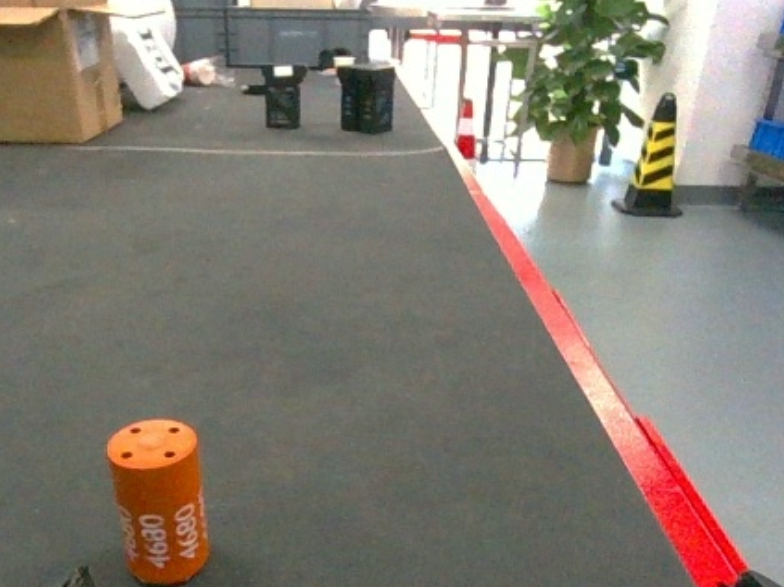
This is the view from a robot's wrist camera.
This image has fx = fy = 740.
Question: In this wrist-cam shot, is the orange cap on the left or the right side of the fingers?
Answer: Left, I think.

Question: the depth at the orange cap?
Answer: Its depth is about 36.1 centimetres.

